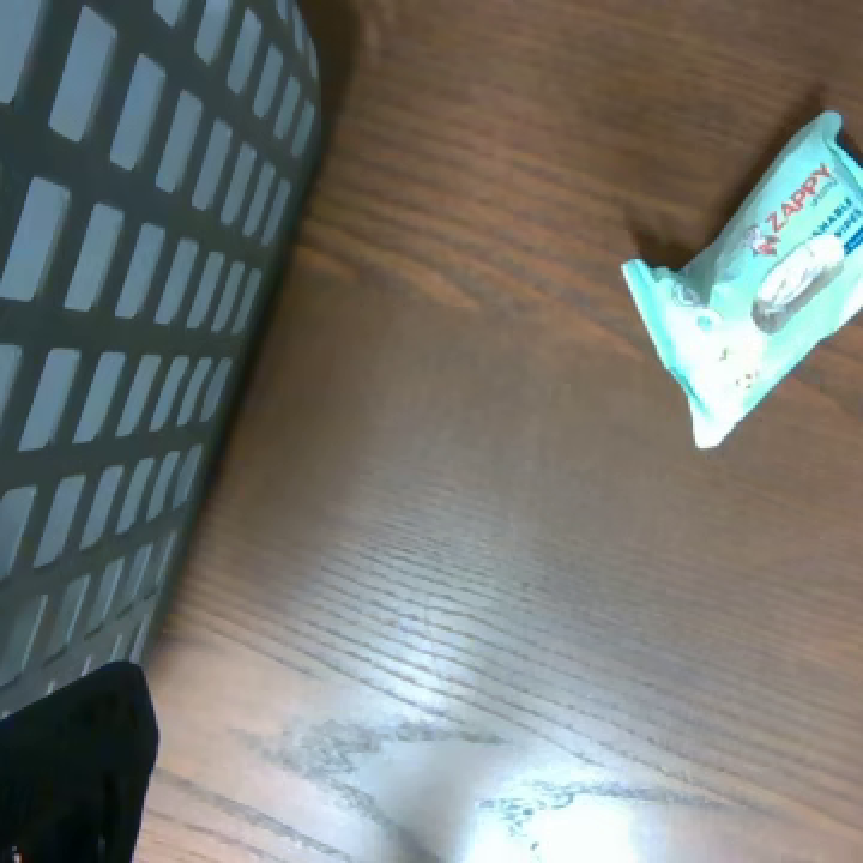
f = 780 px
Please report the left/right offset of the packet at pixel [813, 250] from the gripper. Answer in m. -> Right: 0.112 m
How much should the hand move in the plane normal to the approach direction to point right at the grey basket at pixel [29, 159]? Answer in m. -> Left: 0.101 m; up: 0.053 m
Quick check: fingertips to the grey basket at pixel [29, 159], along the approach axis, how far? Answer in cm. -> 9.8 cm
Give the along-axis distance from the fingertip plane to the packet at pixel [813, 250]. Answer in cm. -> 22.8 cm
